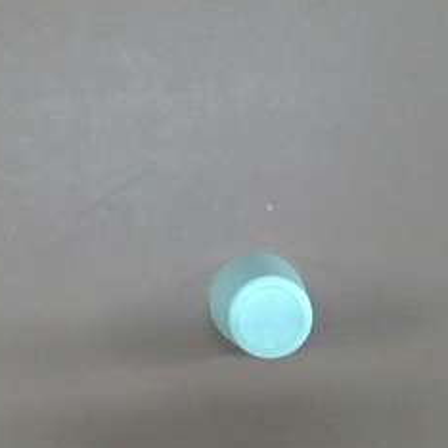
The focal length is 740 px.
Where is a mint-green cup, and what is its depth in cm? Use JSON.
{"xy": [261, 305], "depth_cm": 49.0}
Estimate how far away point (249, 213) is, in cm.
57.1
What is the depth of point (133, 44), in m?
0.562
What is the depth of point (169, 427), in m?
0.586
